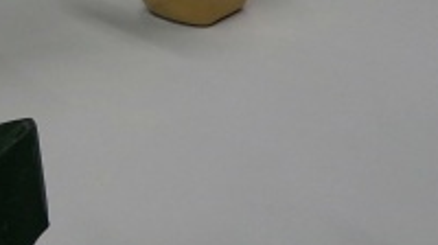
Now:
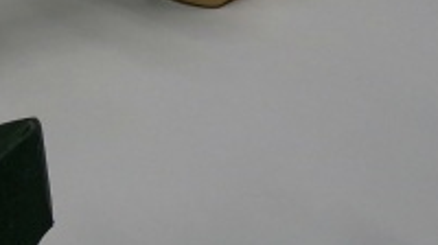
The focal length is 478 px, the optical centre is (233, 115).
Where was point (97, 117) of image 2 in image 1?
[88, 136]
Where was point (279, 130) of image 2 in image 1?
[266, 147]
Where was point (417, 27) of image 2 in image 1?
[404, 43]
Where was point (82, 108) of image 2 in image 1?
[73, 128]
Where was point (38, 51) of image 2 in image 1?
[32, 72]
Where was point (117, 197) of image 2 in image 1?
[105, 217]
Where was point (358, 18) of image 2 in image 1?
[346, 36]
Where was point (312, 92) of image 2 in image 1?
[299, 110]
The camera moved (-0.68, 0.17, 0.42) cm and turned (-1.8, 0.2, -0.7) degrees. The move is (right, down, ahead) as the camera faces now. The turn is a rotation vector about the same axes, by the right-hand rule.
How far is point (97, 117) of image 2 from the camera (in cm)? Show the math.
In image 1: (88, 136)
Lens distortion: small
Corrected for the turn = (88, 136) rotated by (1.8, -0.2, 0.7) degrees = (86, 119)
Shift in x = 86 - 97 = -11 px
Pixels from centre = 86 - 233 = -147 px
Depth = (focal length * move right - pixels from centre * move ahead) / shift = (478 * (-0.68) - (-147) * 0.42) / (-11) = (-325.04 - (-61.74)) / (-11) = -263.3 / (-11) = 23.9 cm
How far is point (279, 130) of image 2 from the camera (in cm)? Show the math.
In image 1: (266, 147)
Lens distortion: small
Corrected for the turn = (266, 147) rotated by (1.8, -0.2, 0.7) degrees = (264, 132)
Shift in x = 264 - 279 = -15 px
Pixels from centre = 264 - 233 = 31 px
Depth = (focal length * move right - pixels from centre * move ahead) / shift = (478 * (-0.68) - 31 * 0.42) / (-15) = (-325.04 - 13.02) / (-15) = -338.06 / (-15) = 22.5 cm
